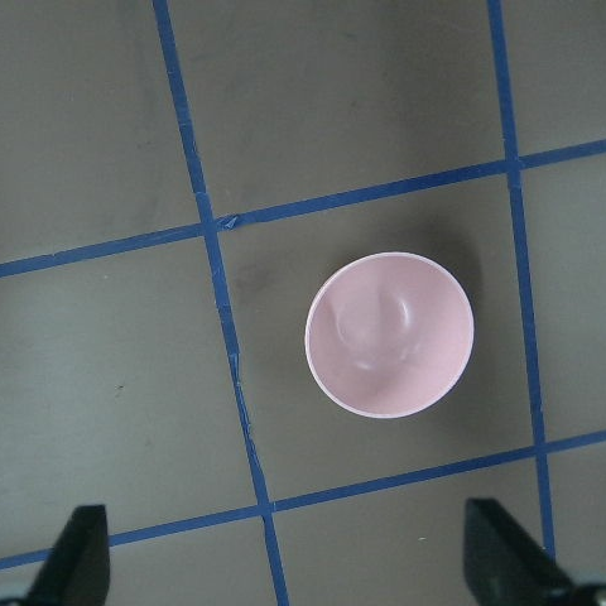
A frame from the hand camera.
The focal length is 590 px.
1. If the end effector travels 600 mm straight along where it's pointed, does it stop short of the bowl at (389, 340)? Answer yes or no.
No
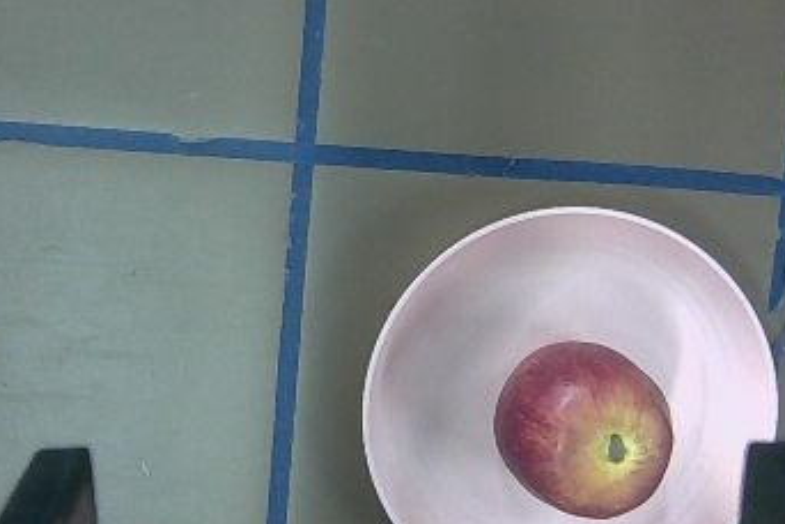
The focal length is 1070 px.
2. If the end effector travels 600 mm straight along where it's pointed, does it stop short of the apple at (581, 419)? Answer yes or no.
No
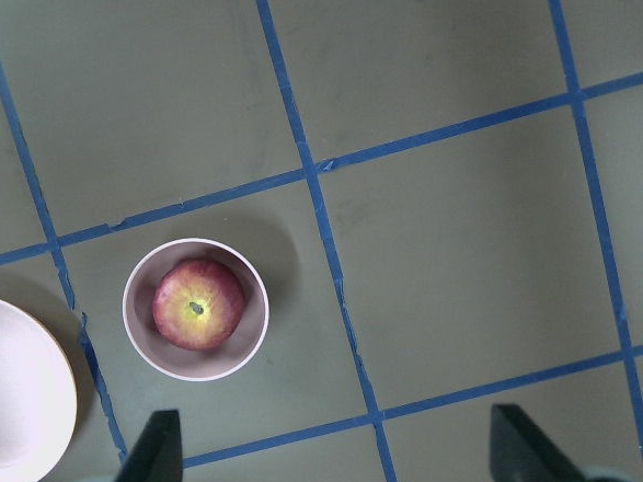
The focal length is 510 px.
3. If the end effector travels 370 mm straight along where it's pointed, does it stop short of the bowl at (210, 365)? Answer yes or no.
No
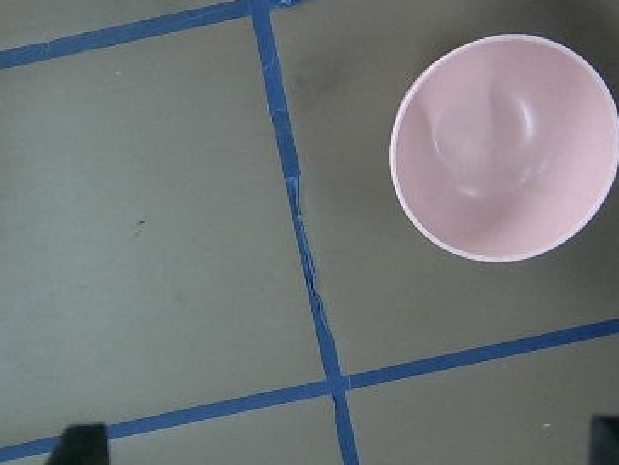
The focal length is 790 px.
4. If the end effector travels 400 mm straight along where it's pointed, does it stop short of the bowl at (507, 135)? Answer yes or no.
No
